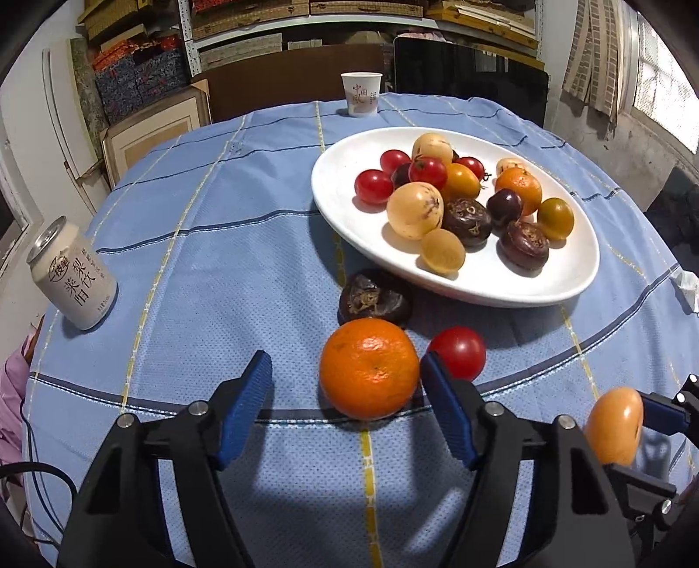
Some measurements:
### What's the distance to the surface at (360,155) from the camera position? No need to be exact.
About 242 mm.

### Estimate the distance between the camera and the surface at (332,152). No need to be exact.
About 220 mm.

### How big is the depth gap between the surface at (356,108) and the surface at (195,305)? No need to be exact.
About 229 mm.

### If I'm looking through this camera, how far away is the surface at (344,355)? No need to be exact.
About 106 mm.

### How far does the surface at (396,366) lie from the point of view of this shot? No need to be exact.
About 103 mm.

